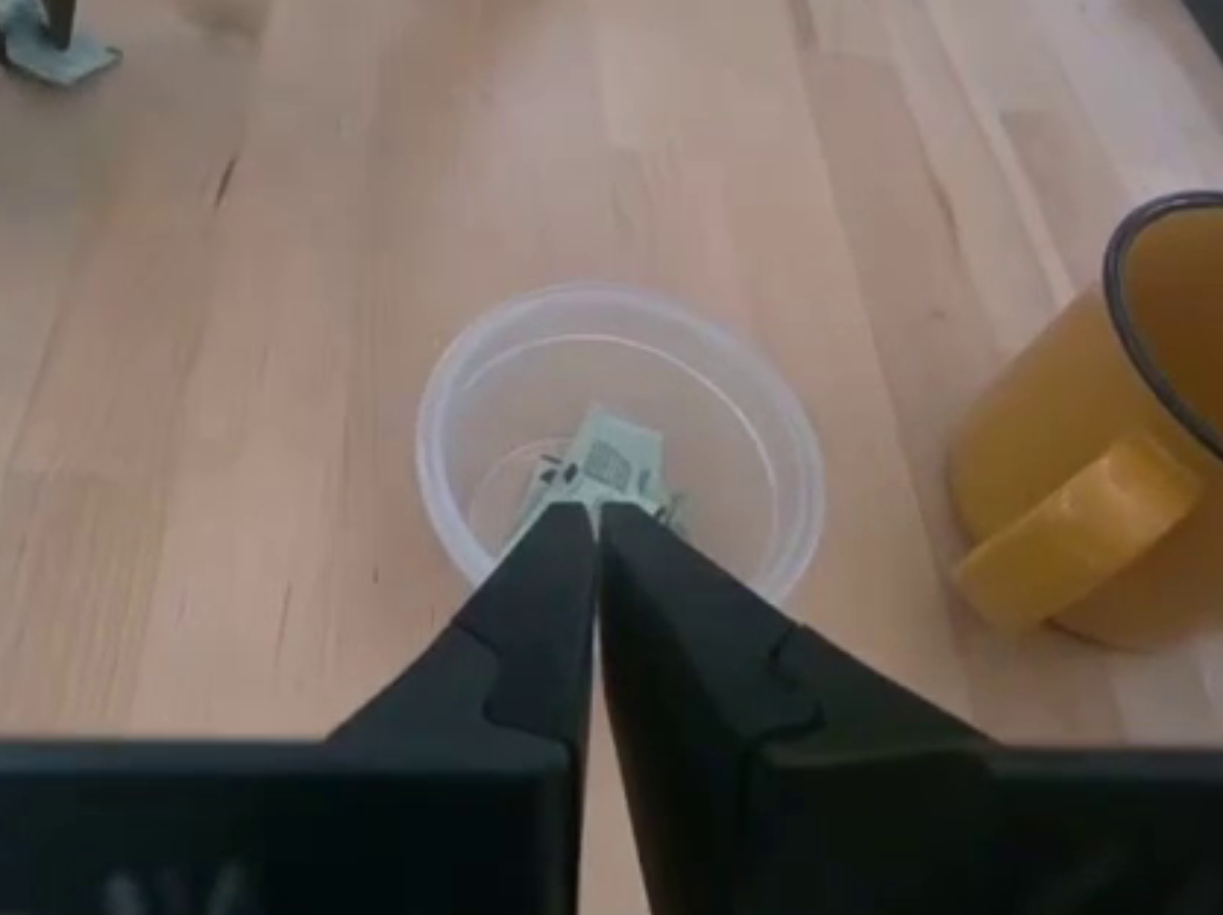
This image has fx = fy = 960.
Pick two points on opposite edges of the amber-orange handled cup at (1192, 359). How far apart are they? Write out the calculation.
True size ≈ 12.2 cm
Endpoints: (1192, 195), (1192, 631)
Size in the image = 631 - 195 = 436 px
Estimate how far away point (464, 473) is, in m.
0.26
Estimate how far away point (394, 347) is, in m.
0.31
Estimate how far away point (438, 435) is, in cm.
23.5
